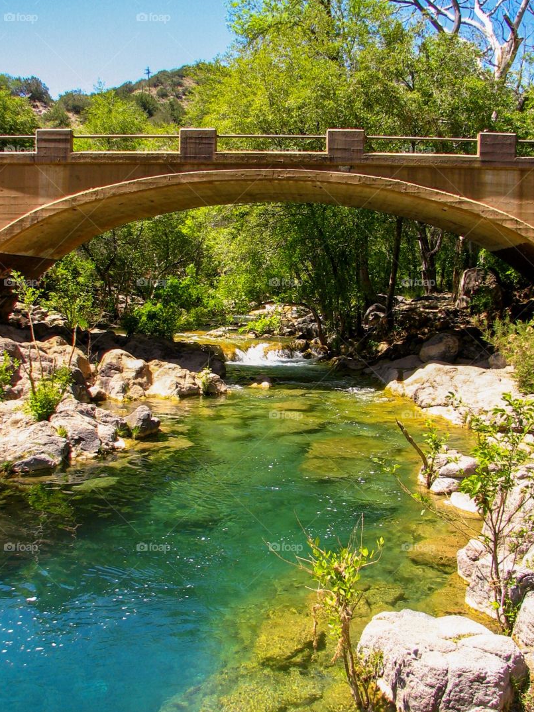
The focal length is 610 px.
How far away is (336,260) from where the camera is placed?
23360 mm

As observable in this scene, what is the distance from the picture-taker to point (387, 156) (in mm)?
15689

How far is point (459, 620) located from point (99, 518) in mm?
5063

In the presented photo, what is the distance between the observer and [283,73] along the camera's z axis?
23.4 meters

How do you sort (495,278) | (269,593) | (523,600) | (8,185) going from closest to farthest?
1. (523,600)
2. (269,593)
3. (8,185)
4. (495,278)

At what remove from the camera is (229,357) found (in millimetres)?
24683

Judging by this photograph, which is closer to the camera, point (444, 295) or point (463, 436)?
point (463, 436)

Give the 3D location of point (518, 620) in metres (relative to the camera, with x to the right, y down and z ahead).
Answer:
(2.13, 2.24, 5.07)

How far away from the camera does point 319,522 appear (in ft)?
26.7

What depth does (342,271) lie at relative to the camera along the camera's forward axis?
76.6ft

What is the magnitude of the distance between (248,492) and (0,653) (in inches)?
181

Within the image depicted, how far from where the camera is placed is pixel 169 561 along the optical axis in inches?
277

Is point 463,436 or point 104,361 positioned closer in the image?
point 463,436

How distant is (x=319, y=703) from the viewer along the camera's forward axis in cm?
461

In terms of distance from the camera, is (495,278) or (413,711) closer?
(413,711)

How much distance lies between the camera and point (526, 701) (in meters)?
4.34

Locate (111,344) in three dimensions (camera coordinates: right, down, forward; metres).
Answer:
(-5.17, -0.37, 20.31)

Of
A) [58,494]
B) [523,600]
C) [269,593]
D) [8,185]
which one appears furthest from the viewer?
[8,185]

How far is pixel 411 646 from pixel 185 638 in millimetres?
2123

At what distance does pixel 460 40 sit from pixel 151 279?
1614 centimetres

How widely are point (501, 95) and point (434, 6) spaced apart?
23.4 feet

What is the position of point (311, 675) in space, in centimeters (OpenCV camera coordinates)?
(37, 266, 496)

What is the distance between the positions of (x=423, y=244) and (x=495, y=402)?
1482 cm
